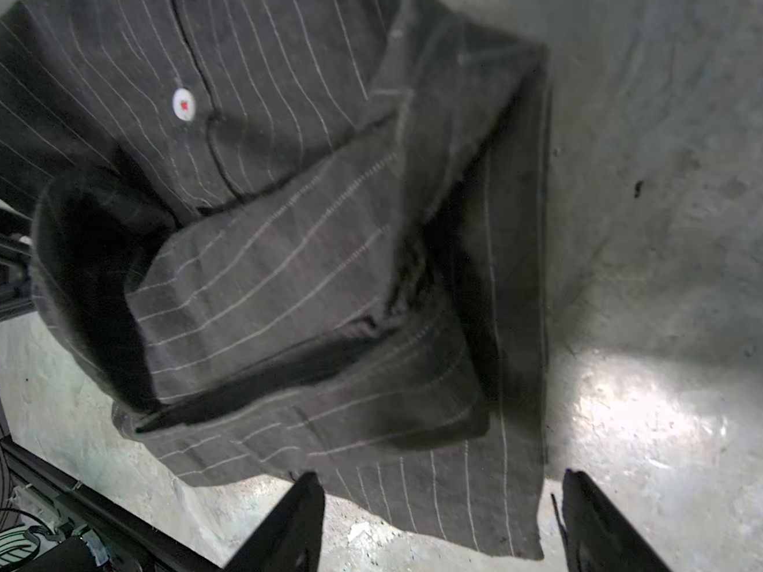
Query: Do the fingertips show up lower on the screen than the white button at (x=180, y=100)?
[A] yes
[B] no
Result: [A] yes
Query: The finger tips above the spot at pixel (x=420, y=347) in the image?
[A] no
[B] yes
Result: [A] no
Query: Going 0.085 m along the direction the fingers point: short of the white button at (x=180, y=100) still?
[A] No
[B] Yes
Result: [B] Yes
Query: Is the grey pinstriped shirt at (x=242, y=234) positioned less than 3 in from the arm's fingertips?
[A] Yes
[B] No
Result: [B] No
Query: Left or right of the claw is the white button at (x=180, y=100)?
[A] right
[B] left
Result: [B] left
